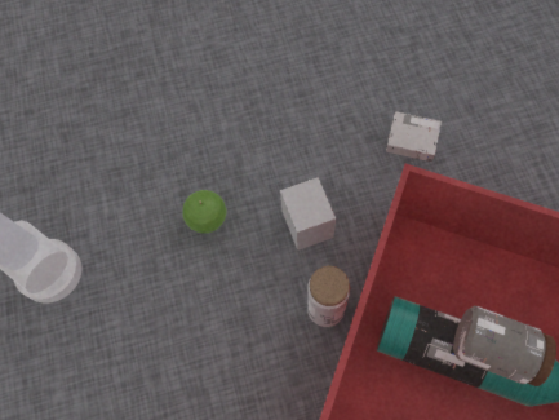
point (382, 278) or the jar at (327, 296) nearer camera = jar at (327, 296)
the box at (307, 213) distance to camera (cm) = 93
depth to point (355, 379) (cm) = 91
